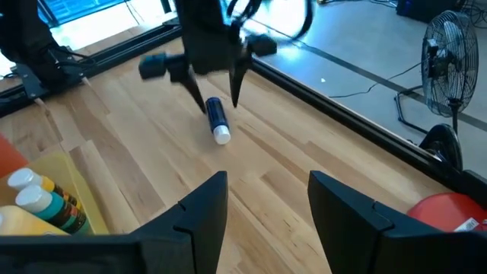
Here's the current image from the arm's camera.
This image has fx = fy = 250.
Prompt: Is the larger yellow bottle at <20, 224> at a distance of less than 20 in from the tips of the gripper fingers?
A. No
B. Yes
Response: B

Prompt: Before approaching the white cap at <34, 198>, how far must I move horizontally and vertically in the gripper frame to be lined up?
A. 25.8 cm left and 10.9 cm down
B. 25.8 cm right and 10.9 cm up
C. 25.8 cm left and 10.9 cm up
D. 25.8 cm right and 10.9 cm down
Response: A

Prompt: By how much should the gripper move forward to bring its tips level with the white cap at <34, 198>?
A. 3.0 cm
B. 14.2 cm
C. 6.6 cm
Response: B

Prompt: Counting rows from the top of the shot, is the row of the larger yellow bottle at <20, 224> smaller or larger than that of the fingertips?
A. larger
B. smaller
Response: A

